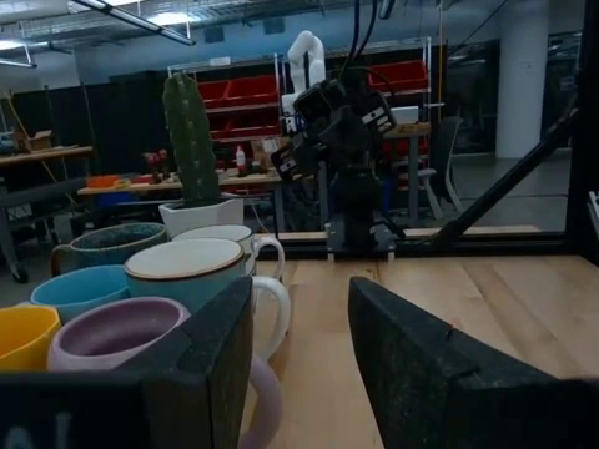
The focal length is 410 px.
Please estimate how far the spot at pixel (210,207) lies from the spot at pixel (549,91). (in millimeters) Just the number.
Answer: 5761
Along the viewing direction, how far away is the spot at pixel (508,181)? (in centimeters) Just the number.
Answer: 69.2
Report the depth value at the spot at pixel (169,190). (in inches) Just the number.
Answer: 116.8
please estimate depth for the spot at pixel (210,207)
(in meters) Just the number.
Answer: 0.619
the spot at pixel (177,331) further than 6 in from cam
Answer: No.
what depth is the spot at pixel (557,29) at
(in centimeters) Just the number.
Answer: 507.3
